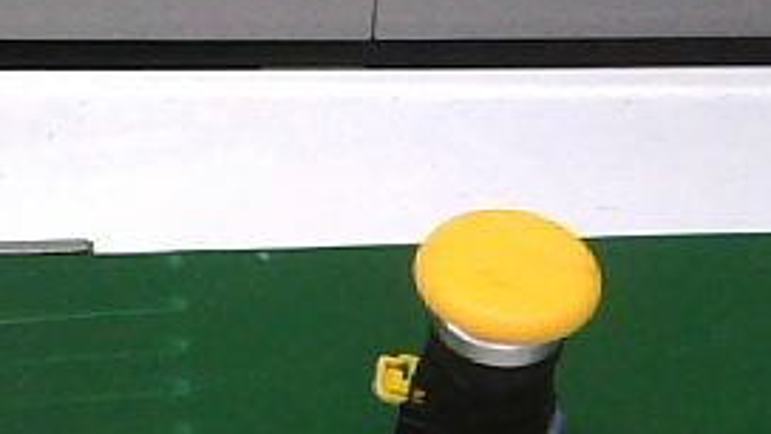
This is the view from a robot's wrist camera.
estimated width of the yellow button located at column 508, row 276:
3.9 centimeters
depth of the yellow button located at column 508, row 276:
29.1 centimeters
